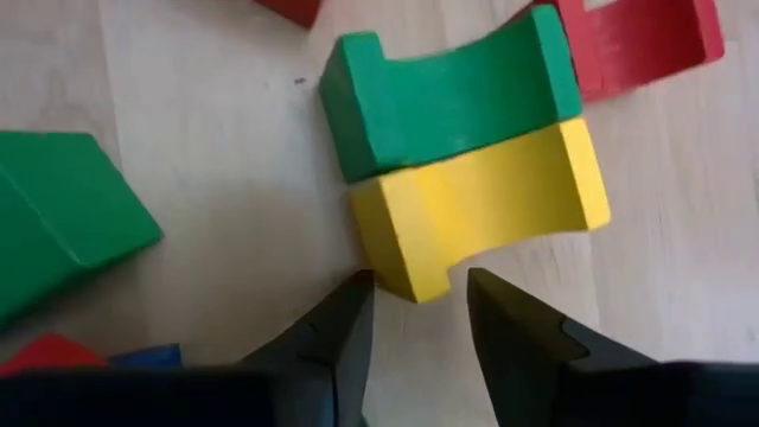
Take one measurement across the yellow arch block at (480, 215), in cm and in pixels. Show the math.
True span ≈ 6.4 cm
Opposite edges: (366, 249), (601, 180)
Span in pixels = sqrt((601 - 366)^2 + (249 - 180)^2) = 245 px
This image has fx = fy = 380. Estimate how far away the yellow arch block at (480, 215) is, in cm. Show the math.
Depth = focal length * true span / span in pixels = 380 * 6.4 / 245 = 9.9 cm
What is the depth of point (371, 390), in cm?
10.9
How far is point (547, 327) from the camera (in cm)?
6.8
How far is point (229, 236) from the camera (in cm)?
9.8
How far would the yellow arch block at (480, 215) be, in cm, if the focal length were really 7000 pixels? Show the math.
Depth = focal length * true span / span in pixels = 7000 * 6.4 / 245 = 182.9 cm
